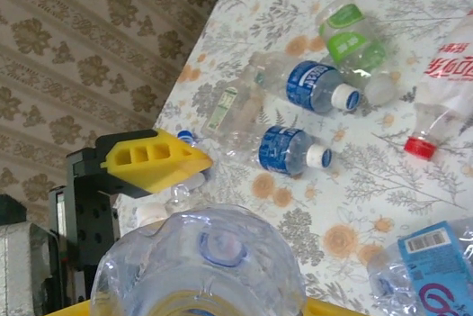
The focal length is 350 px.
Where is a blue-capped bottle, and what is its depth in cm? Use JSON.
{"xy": [311, 85], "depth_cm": 45.9}
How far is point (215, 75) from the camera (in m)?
0.702
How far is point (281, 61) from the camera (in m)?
0.508
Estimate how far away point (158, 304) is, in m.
0.072
